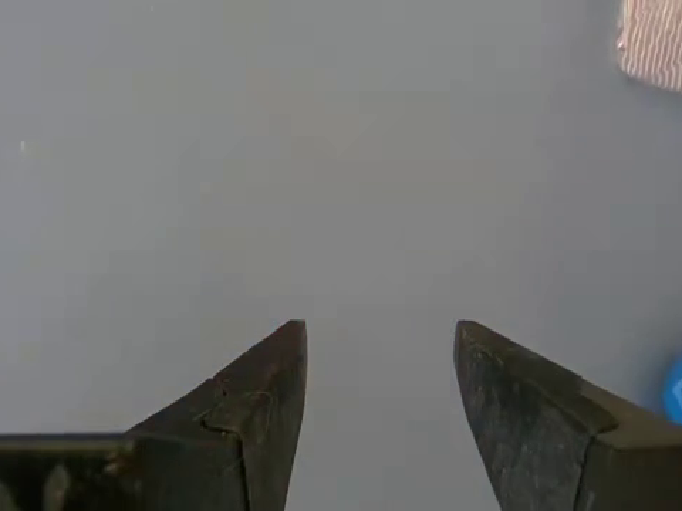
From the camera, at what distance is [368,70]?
19.4 cm

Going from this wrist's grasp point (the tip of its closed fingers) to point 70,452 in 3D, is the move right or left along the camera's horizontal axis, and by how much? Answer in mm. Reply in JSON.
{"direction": "left", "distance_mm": 31}

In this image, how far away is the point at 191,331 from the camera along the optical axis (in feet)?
0.571

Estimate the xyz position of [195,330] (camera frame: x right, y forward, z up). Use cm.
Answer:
(-5.5, 17.4, -2.8)

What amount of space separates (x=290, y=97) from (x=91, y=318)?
0.377 feet

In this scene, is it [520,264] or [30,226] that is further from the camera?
[520,264]

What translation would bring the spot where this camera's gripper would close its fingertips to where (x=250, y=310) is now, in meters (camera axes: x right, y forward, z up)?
(-0.045, 0.069, -0.001)

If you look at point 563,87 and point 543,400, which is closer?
point 543,400

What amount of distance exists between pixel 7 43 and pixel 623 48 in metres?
0.263

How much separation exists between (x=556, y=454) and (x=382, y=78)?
166mm

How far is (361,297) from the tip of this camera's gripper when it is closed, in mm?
77

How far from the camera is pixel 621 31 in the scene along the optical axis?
21.7 cm

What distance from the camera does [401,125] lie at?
19.5cm

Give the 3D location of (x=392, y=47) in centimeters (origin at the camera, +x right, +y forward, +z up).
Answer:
(2.2, 19.7, 8.9)

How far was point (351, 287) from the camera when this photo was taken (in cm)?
18.6

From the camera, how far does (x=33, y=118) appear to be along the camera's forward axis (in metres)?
0.170

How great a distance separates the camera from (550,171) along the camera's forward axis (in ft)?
0.674

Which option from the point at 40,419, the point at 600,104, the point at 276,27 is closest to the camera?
the point at 40,419

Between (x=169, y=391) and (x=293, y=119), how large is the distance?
0.116 meters

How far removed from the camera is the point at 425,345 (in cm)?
18.9

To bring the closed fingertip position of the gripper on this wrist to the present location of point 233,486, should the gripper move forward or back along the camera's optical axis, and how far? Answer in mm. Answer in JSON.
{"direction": "back", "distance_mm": 54}

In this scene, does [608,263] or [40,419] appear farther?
[608,263]

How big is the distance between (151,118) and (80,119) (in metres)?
0.026

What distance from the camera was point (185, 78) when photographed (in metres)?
0.181

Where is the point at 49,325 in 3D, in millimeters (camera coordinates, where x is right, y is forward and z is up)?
(-106, 166, -26)

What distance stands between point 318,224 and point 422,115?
65 mm

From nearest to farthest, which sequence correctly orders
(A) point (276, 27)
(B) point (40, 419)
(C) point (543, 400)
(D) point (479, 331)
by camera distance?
(C) point (543, 400) → (D) point (479, 331) → (B) point (40, 419) → (A) point (276, 27)
